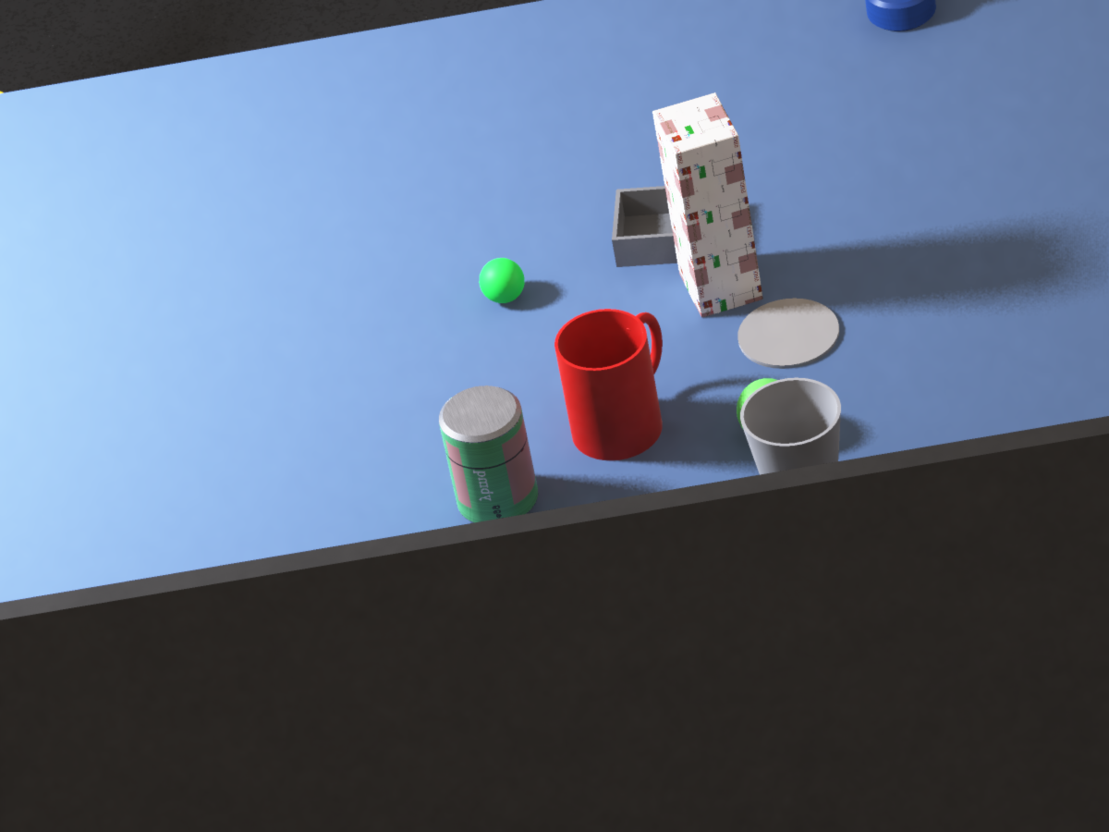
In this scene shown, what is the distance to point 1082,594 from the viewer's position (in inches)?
139.52

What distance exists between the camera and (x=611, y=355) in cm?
401.0

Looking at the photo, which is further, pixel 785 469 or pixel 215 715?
pixel 785 469

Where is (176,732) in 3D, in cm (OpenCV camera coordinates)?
(-30.6, 25.6, 355.5)

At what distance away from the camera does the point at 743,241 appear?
4073 mm

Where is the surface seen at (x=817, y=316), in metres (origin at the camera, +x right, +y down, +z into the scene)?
(0.244, -0.092, 4.089)

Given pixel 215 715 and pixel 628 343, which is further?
pixel 628 343

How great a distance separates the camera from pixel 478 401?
390.7 centimetres

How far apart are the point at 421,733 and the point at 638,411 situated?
1.626 ft

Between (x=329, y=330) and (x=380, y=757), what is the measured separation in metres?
0.693

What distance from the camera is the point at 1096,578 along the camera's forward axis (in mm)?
3533

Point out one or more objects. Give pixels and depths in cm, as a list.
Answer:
- ball [502,280]: 414.5 cm
- box [708,204]: 403.4 cm

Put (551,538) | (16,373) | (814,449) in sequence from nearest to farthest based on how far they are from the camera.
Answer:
(551,538) < (814,449) < (16,373)

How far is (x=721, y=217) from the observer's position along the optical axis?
4.048 m

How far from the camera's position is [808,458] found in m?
3.842

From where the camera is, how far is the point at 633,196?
422.3 cm

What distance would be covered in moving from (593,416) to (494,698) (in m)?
0.462

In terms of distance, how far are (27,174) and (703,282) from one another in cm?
76.2
